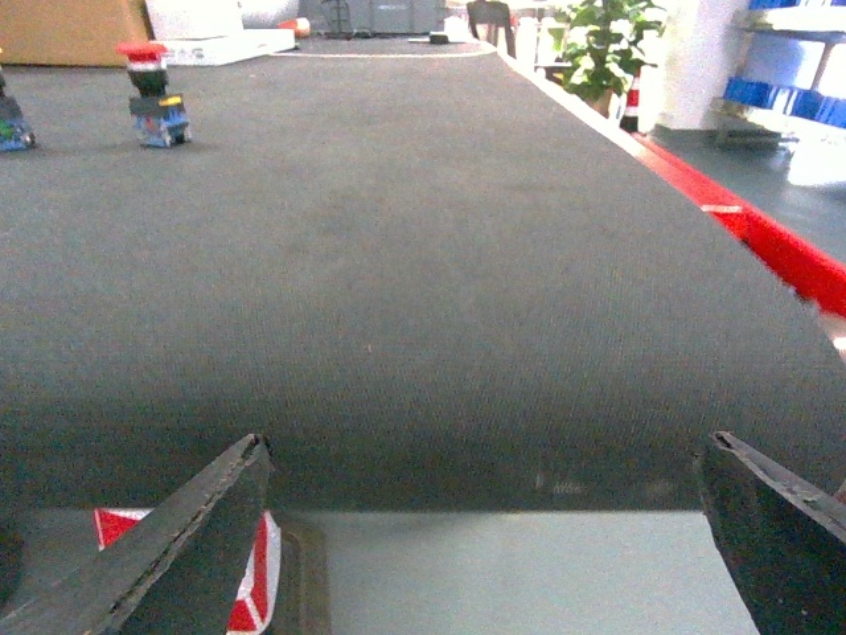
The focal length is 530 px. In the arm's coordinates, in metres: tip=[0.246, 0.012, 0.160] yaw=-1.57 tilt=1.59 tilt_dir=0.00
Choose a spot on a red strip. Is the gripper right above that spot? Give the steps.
Red strip: at (767, 237)
Going straight down, the gripper lands at: (470, 580)
Error right in the image ≈ 0.191 m
Error up in the image ≈ 0.233 m
Image right, in the arm's axes = (cos(yaw), sin(yaw)) = (cos(-1.57), sin(-1.57)) = (0.001, -1.000)
Image up, in the arm's axes = (-sin(yaw), cos(yaw)) = (1.000, 0.001)
Move = error right × image right + error up × image up = 0.191 × (0.001, -1.000) + 0.233 × (1.000, 0.001) = (0.233, -0.191) m
New position = tip + move = (0.246, 0.012) + (0.233, -0.191) = (0.479, -0.179) m
Distance to move = √(0.233² + (-0.191)²) = 0.301 m
Lined up (within 0.02 m)? 0.301 ≥ 0.02, so no
